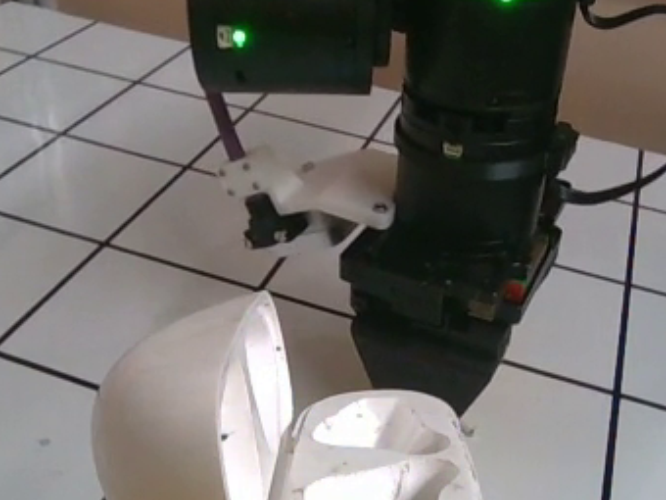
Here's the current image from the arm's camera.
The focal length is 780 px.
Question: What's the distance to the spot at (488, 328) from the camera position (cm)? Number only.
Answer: 28.8

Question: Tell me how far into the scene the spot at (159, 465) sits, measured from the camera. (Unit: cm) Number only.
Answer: 6.5

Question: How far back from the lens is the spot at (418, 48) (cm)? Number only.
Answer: 26.1

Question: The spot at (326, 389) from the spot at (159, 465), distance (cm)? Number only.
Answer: 31.9

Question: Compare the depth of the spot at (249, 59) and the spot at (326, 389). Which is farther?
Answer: spot at (326, 389)

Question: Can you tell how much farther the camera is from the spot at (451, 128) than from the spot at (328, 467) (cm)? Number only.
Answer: 18.5

